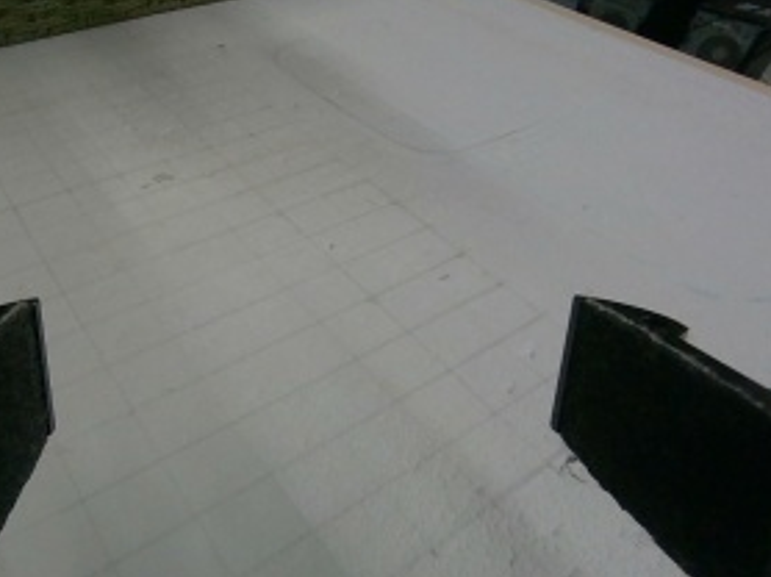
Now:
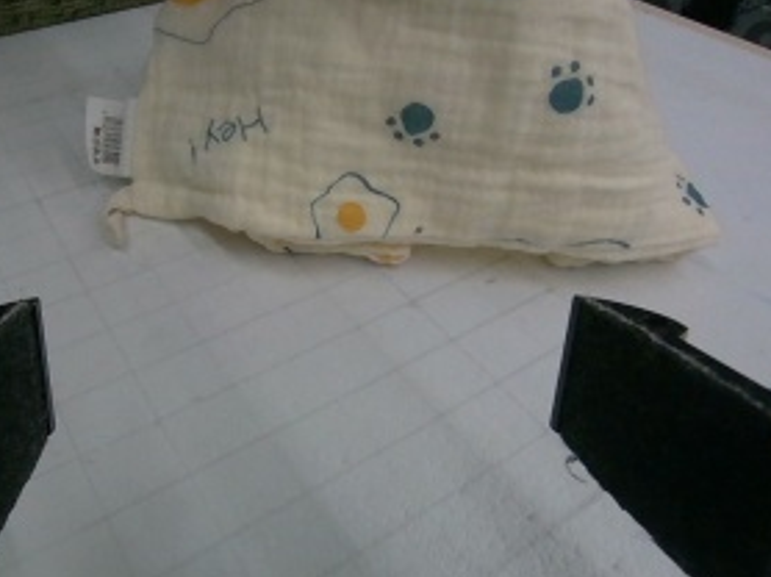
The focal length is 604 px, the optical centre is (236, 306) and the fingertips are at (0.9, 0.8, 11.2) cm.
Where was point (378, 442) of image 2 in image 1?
[338, 426]
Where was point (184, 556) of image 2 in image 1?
[155, 534]
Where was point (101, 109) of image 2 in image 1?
[74, 122]
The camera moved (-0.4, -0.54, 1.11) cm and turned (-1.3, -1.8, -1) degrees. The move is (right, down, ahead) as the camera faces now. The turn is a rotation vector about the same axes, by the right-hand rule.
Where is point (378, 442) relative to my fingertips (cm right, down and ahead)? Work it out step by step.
In image 1: (338, 426)
Lens distortion: small
Corrected for the turn = (338, 426) rotated by (1.3, 1.8, 1) degrees = (355, 414)
Disparity in y = 414 - 442 = -28 px
Pixels from centre = 414 - 306 = 108 px
Depth = (focal length · move down - pixels from centre · move ahead) / disparity = (604 · (-0.54) - 108 · 1.11) / (-28) = (-326.16 - 119.88) / (-28) = -446.04 / (-28) = 15.9 cm
Right of the camera = (x - centre x) · depth / focal length = (378 - 236) · 15.9 / 604 = 3.7 cm
Down from the camera = (y - centre y) · depth / focal length = (442 - 306) · 15.9 / 604 = 3.6 cm
Offset = (right, down, depth) - fingertips = (3.7, 3.6, 15.9) - (0.9, 0.8, 11.2) = (2.8, 2.8, 4.7) cm
Between the fingers? no
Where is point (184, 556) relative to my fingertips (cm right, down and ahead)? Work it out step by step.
In image 1: (155, 534)
Lens distortion: small
Corrected for the turn = (155, 534) rotated by (1.3, 1.8, 1) degrees = (171, 516)
Disparity in y = 516 - 556 = -40 px
Pixels from centre = 516 - 306 = 210 px
Depth = (focal length · move down - pixels from centre · move ahead) / disparity = (604 · (-0.54) - 210 · 1.11) / (-40) = (-326.16 - 233.1) / (-40) = -559.26 / (-40) = 14.0 cm
Right of the camera = (x - centre x) · depth / focal length = (184 - 236) · 14.0 / 604 = -1.2 cm
Down from the camera = (y - centre y) · depth / focal length = (556 - 306) · 14.0 / 604 = 5.8 cm
Offset = (right, down, depth) - fingertips = (-1.2, 5.8, 14.0) - (0.9, 0.8, 11.2) = (-2.1, 5.0, 2.8) cm
Between the fingers? no
